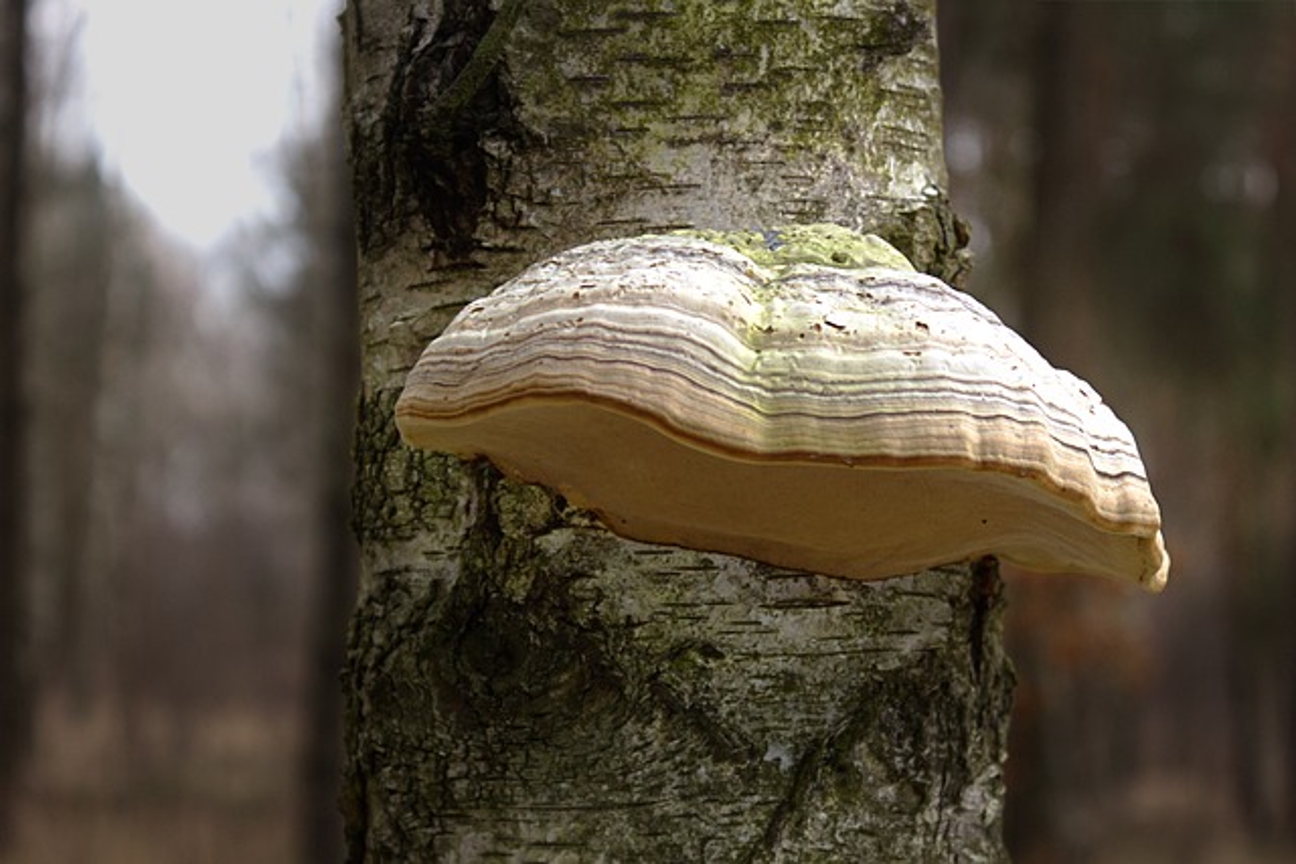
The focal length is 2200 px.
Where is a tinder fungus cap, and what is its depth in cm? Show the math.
Pixel: (786, 409)
Endpoints: (434, 342), (1145, 482)
Apparent span = sqrt((1145 - 434)^2 + (482 - 342)^2) = 725 px
Real span: about 23.0 cm
Distance = focal length * real span / apparent span = 2200 * 23.0 / 725 = 69.8 cm
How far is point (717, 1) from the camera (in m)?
0.831
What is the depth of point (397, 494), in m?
0.841
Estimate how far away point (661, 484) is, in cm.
75.5
